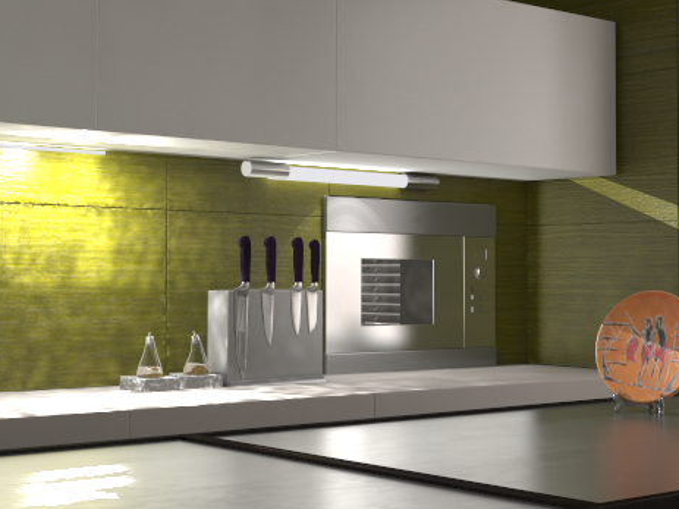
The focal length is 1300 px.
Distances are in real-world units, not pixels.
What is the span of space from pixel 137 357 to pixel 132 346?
0.09ft

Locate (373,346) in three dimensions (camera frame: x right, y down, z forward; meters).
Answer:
(0.09, 0.25, 3.52)

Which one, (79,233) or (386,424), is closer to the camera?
(386,424)

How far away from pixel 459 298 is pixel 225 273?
0.83 meters

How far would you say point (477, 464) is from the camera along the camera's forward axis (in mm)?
1501

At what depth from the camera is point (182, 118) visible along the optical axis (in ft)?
8.90

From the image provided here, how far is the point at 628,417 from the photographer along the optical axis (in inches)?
80.2

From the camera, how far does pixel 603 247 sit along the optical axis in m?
3.77

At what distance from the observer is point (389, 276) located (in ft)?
11.7

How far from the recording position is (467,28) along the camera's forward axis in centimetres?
331

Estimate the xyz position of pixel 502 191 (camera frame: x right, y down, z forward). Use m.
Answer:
(0.48, -0.19, 3.90)

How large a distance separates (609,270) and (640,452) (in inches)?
85.4

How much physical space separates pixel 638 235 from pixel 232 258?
3.89 ft

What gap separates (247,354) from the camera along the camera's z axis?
306 centimetres

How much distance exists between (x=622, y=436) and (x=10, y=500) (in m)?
0.90

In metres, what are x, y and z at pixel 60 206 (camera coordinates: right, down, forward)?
(-0.63, -0.11, 2.89)

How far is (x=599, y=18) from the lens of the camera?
12.4ft

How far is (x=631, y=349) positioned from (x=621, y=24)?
1808 millimetres

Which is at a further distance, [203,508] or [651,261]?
[651,261]

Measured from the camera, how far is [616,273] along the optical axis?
3.73 m

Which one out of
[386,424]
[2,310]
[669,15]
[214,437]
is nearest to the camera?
[214,437]

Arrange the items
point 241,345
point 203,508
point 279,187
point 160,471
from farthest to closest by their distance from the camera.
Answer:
point 279,187, point 241,345, point 160,471, point 203,508

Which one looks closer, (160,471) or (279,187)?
(160,471)
